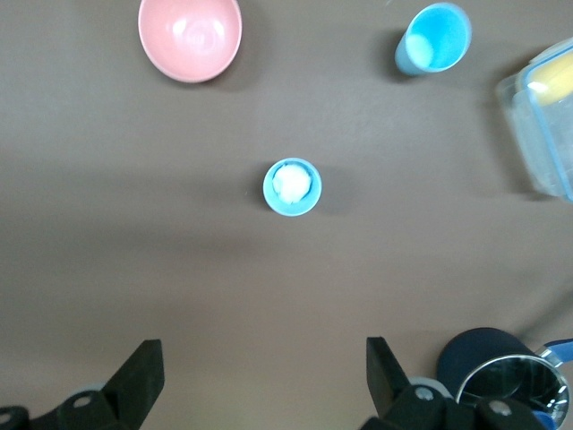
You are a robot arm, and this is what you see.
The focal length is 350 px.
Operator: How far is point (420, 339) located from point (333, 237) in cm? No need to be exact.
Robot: 24 cm
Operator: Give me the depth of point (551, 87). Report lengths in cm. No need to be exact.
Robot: 44 cm
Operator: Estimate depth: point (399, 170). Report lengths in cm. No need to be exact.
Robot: 53 cm
